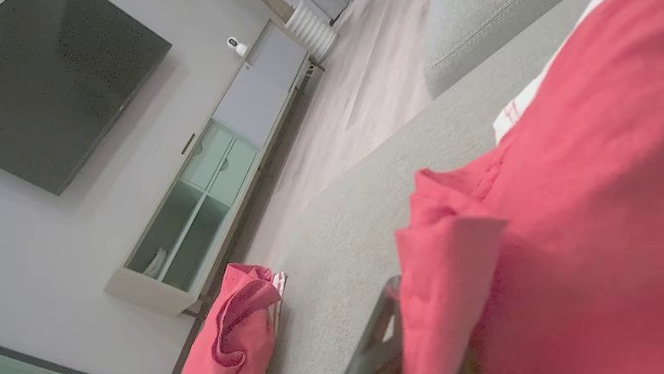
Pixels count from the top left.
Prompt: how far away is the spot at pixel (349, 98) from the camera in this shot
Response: About 227.8 cm from the camera.

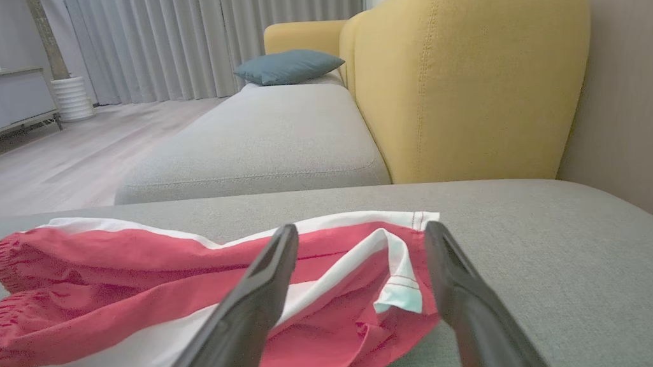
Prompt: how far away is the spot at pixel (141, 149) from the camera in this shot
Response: About 203.5 cm from the camera.

